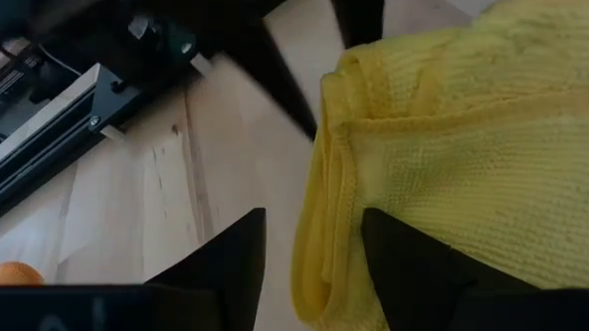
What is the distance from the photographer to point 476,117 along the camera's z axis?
10.3cm

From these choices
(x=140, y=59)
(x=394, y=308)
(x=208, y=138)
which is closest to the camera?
(x=394, y=308)

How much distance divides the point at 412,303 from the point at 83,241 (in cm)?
25.2

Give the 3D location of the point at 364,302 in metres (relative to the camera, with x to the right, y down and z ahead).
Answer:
(0.024, 0.046, 0.108)

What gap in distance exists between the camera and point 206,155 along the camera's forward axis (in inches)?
8.60

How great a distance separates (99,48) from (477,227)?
0.904 feet

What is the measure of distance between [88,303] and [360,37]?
0.352 ft

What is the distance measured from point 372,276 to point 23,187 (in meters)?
0.38

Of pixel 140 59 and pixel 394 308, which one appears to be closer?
pixel 394 308

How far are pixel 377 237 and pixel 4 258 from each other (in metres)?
0.35

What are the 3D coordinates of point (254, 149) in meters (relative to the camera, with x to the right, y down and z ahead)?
(-0.025, -0.010, 0.199)

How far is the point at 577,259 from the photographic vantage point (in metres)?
0.09

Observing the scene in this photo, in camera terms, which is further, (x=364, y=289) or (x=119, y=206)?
(x=119, y=206)

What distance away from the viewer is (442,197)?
0.355 ft

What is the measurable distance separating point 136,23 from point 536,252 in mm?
306

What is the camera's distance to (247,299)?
0.254 feet

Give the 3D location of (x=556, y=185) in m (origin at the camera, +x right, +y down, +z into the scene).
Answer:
(0.078, 0.006, 0.095)

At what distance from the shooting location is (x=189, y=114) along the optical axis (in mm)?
253

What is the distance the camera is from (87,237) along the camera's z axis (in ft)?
0.79

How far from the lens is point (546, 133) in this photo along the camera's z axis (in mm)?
100

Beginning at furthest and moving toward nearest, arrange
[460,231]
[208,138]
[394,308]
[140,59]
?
[140,59]
[208,138]
[460,231]
[394,308]

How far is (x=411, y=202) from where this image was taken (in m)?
0.11

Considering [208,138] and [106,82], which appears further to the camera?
[106,82]
